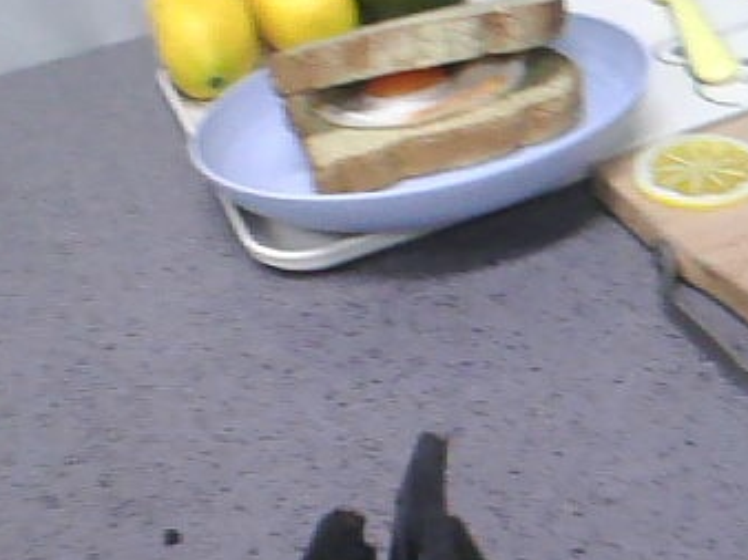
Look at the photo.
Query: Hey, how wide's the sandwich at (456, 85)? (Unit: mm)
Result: roughly 69 mm
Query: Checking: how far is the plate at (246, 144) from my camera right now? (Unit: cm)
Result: It's roughly 55.6 cm from the lens.
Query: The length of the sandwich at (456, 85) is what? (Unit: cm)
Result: I make the sandwich at (456, 85) about 14.1 cm.
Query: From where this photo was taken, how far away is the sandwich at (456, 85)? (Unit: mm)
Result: Around 511 mm.
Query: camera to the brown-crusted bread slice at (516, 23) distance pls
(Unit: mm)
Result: Approximately 490 mm.
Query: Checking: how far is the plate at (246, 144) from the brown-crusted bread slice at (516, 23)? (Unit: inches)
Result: Around 6.0 in.
